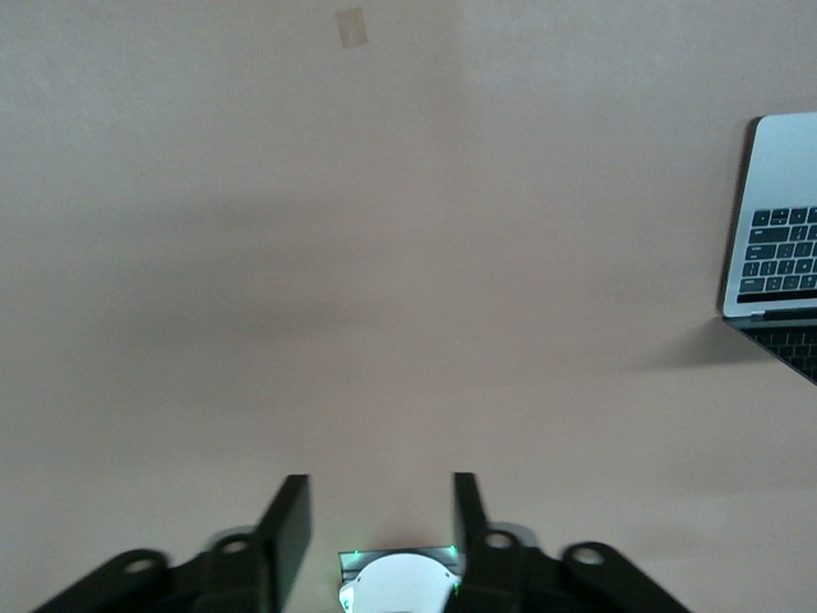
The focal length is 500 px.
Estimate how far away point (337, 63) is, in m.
0.452
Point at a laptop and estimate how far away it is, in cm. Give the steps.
Position in the image: (770, 284)
Endpoints: (769, 116), (769, 350)
Apparent size = 350 - 116 = 234 px
Real size ~ 22.8 cm
Distance from the camera = focal length * real size / apparent size = 500 * 22.8 / 234 = 48.7 cm
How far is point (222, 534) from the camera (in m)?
0.670
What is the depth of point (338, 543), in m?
0.677
